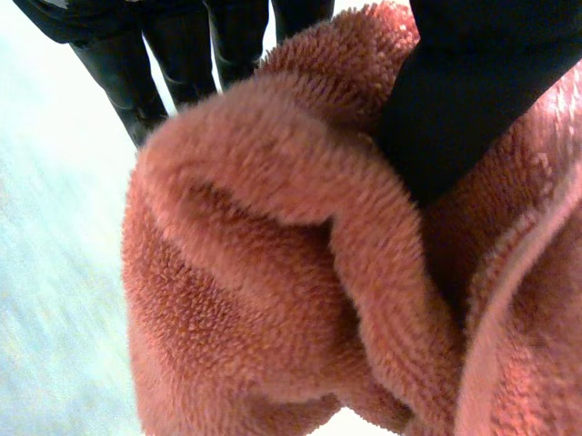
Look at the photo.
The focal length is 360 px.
point (85, 211) ↔ point (98, 174) distance (centimeters):
6
spatial distance point (10, 108) to point (114, 256) (centimeters):
25
depth to point (55, 48) (centimeters):
52
point (75, 402) camera range (centimeters):
49
depth at point (50, 198) (centimeters):
50
